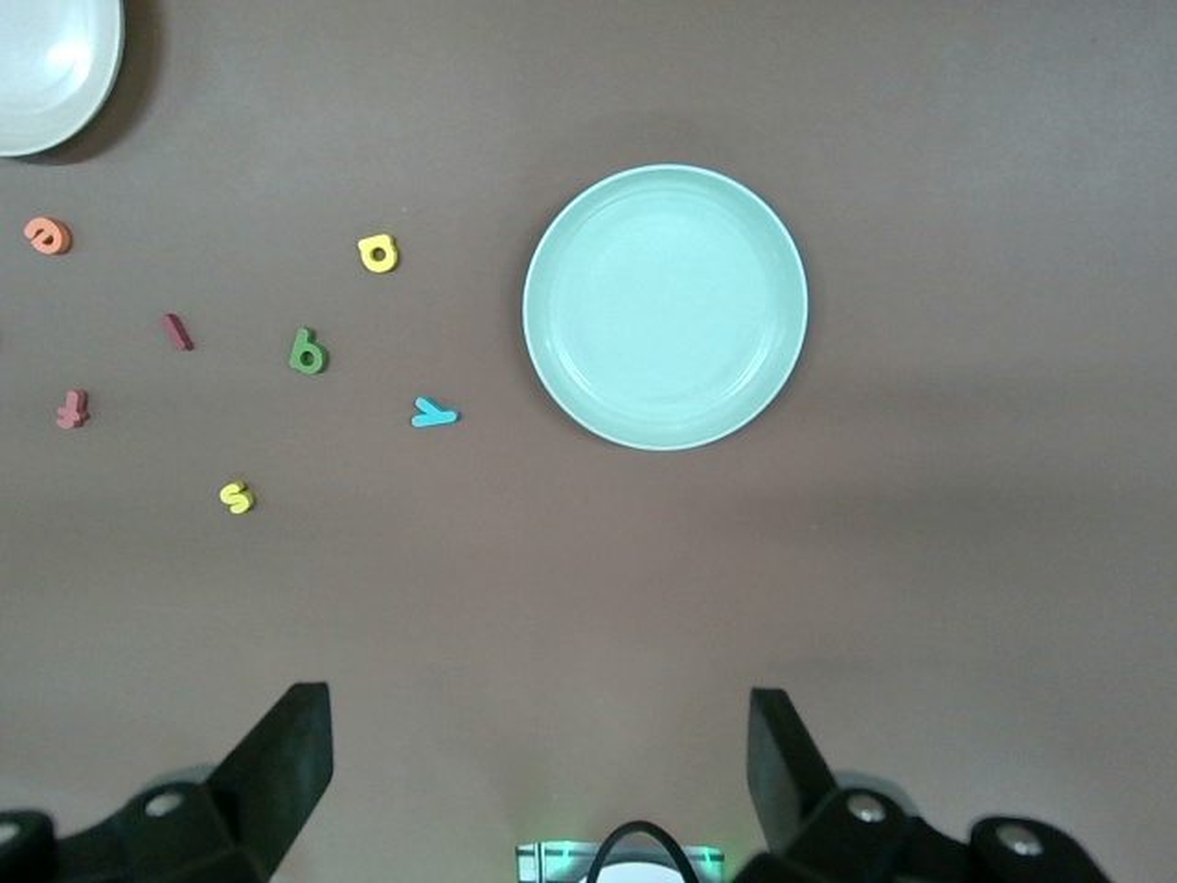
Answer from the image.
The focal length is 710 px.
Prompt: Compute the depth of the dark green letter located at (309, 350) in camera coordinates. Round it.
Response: 0.54 m

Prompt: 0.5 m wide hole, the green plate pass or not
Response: Yes

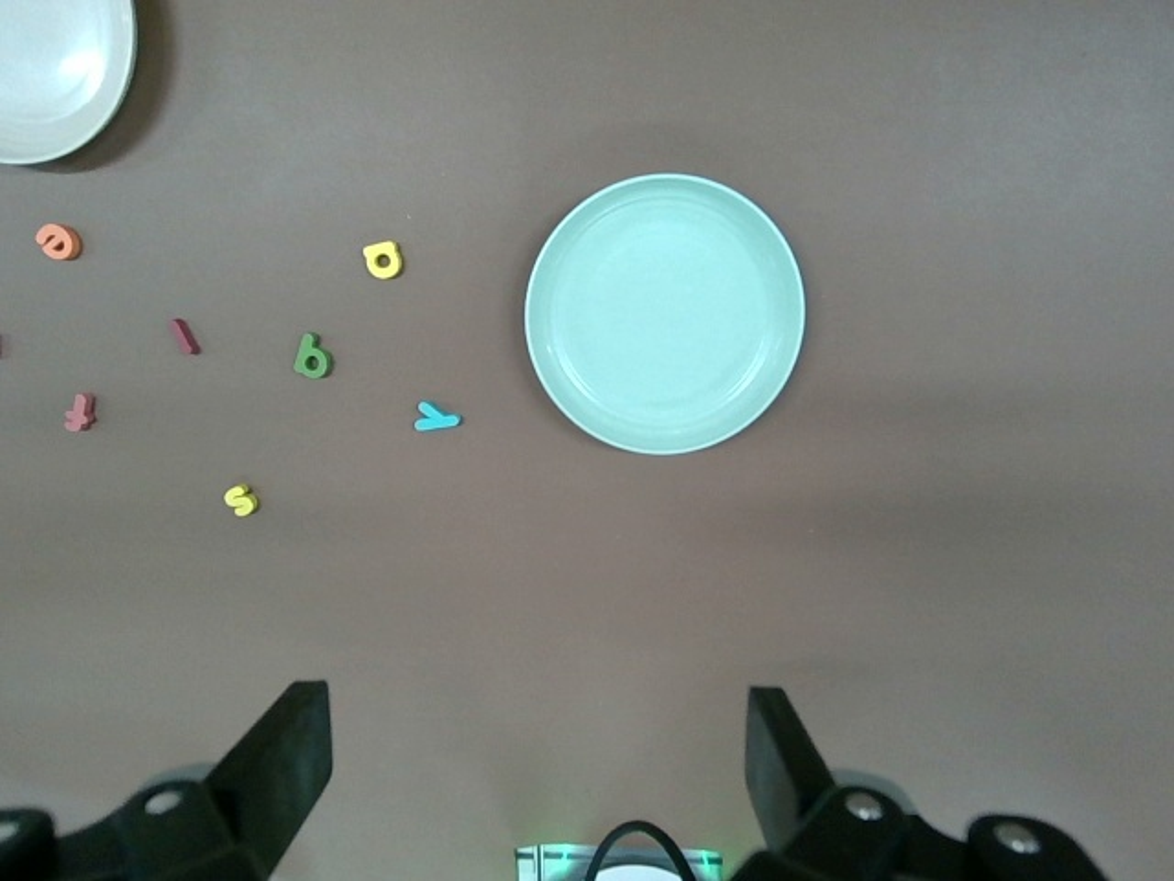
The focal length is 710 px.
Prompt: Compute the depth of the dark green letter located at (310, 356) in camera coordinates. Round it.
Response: 0.55 m

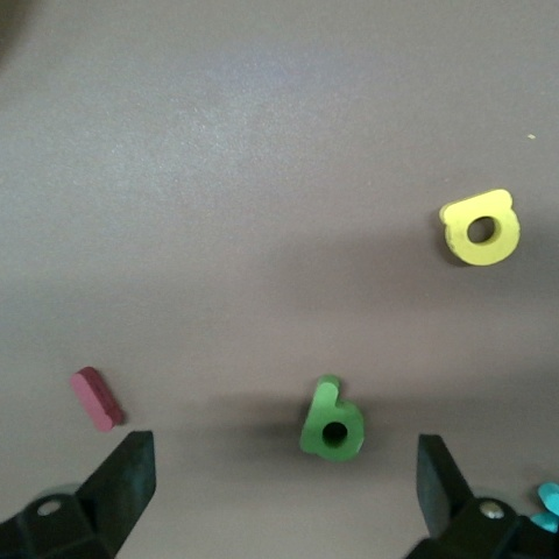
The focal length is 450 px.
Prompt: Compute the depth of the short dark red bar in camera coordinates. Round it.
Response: 0.19 m

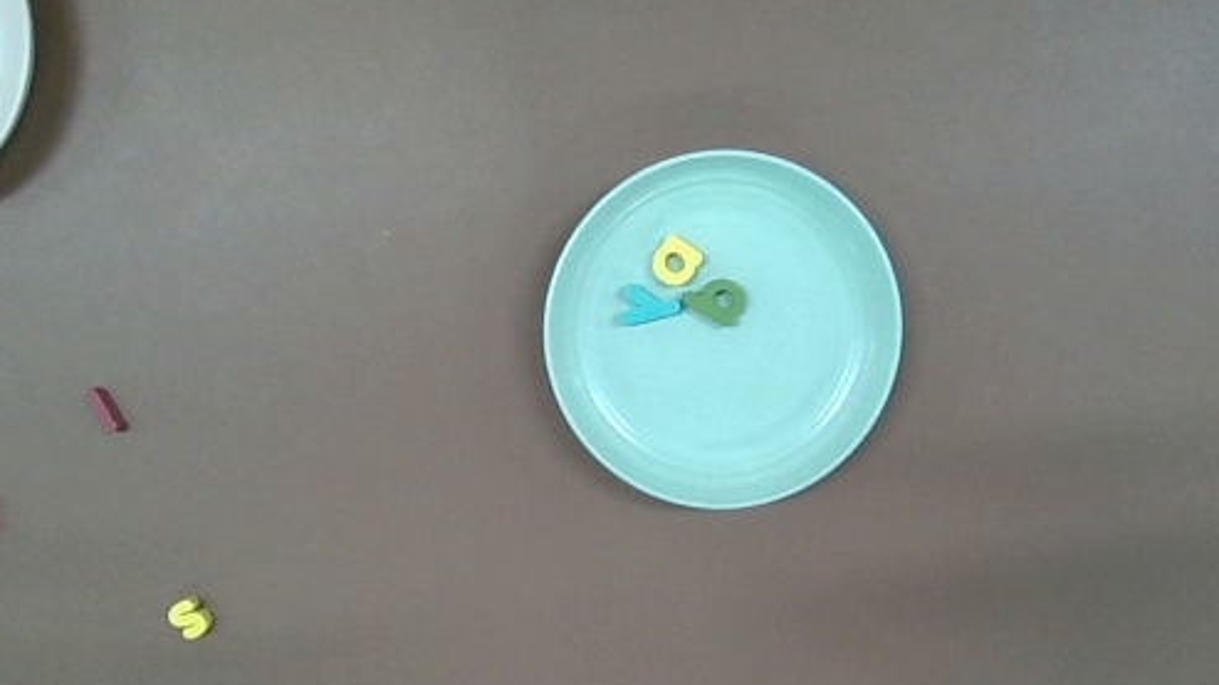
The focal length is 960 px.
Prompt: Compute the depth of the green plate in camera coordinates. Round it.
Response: 0.56 m

